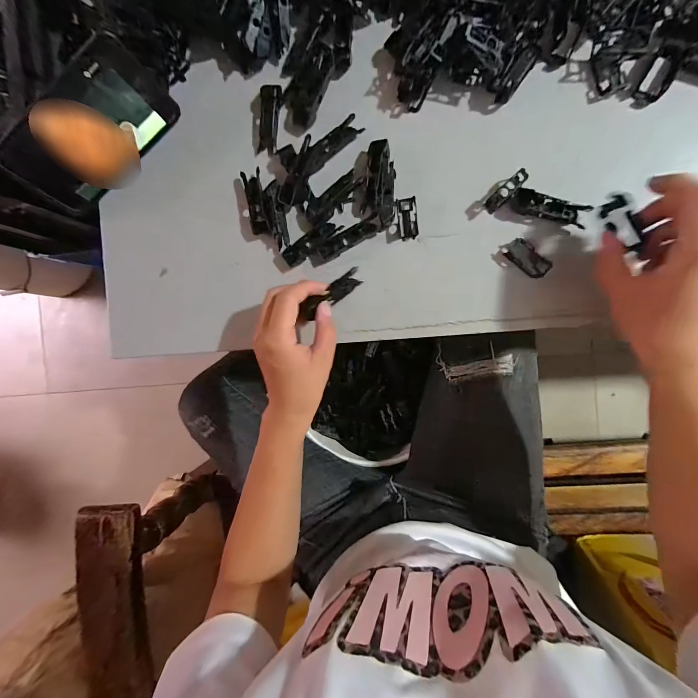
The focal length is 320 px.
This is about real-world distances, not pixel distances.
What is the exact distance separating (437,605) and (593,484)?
18.00 inches

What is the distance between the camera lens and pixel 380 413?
1.782ft

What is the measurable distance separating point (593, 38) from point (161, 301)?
0.582 meters

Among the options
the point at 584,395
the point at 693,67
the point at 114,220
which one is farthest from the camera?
the point at 584,395

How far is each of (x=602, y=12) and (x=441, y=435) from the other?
449mm

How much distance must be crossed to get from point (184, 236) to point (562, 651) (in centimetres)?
60.4

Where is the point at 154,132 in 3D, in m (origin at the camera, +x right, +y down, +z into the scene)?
(-0.207, -0.230, 0.343)

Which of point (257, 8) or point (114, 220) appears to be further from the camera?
point (114, 220)

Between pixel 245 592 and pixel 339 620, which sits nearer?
pixel 339 620

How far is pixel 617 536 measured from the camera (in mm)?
501

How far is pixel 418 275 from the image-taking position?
324 millimetres

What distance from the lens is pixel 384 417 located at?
54.1 cm

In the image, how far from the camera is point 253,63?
1.081 ft

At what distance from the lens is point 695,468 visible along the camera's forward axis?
0.769 ft

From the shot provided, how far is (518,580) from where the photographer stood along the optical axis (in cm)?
24.3

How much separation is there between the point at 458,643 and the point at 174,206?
0.568 metres

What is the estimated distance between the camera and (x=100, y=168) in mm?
344

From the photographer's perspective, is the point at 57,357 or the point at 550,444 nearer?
the point at 550,444

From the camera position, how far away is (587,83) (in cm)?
29.2

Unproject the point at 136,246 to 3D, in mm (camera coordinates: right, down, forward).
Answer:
(-278, -133, 421)

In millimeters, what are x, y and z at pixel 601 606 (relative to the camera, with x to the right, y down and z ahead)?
(329, 336, 421)

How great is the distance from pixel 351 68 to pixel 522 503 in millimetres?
523

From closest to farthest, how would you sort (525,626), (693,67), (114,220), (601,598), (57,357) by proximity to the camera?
(525,626) → (693,67) → (114,220) → (601,598) → (57,357)
